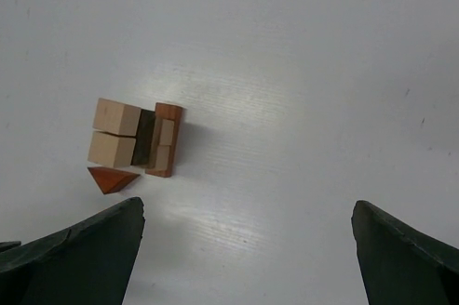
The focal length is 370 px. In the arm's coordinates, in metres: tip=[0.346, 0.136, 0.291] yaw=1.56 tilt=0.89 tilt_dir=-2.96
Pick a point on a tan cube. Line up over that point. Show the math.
Tan cube: at (110, 150)
Where the gripper would land: (314, 177)
Gap right in the picture: about -0.178 m
Gap up in the picture: about 0.029 m
Picture right, in the arm's axes = (cos(yaw), sin(yaw)) = (cos(1.56), sin(1.56)) = (0.011, 1.000)
Picture up, in the arm's axes = (-sin(yaw), cos(yaw)) = (-1.000, 0.011)
Move = gap right * picture right + gap up * picture up = -0.178 * (0.011, 1.000) + 0.029 * (-1.000, 0.011) = (-0.031, -0.178) m
New position = tip + move = (0.346, 0.136) + (-0.031, -0.178) = (0.315, -0.042) m
Distance to move = sqrt((-0.031)^2 + (-0.178)^2) = 0.181 m
Already lined up (within 0.02 m)? 0.181 >= 0.02, so no
